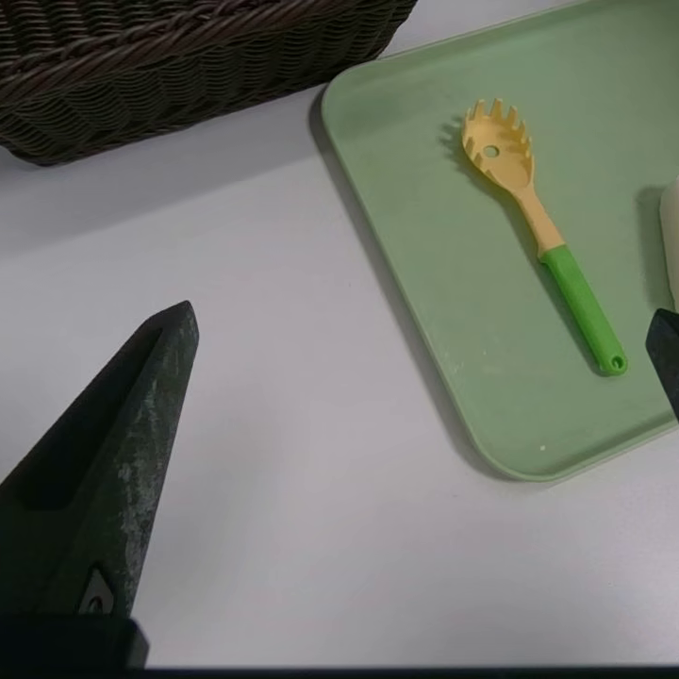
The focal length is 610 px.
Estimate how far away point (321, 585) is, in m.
0.28
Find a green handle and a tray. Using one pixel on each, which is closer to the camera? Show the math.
Green handle: at (560, 262), depth ≈ 32.8 cm
Tray: at (632, 125), depth ≈ 37.6 cm
Compare the depths: 32.8 < 37.6
Answer: green handle
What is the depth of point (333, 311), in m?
0.33
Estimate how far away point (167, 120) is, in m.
0.35
